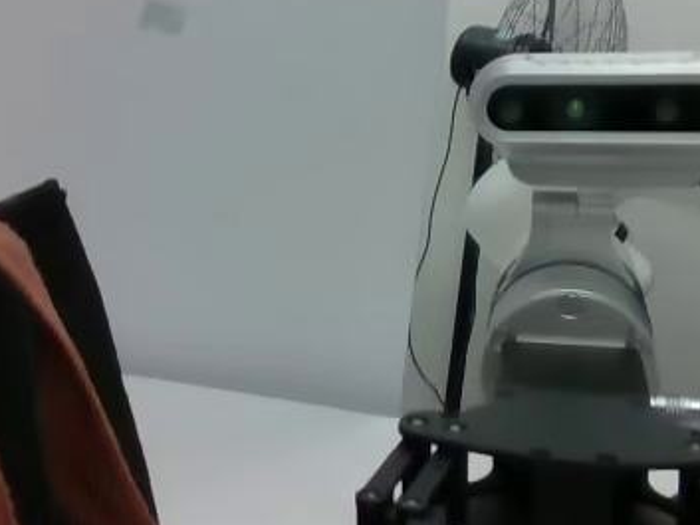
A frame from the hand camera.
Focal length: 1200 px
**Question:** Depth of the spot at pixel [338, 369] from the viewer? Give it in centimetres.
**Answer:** 90.0 cm

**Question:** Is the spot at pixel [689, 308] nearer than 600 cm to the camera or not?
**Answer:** yes

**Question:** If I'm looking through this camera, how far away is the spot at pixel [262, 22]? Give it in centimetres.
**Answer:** 85.9 cm

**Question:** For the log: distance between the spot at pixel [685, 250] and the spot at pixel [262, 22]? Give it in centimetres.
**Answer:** 174.3 cm

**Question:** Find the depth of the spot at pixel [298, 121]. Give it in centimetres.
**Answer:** 87.1 cm

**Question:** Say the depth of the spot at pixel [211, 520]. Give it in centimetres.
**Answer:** 64.6 cm

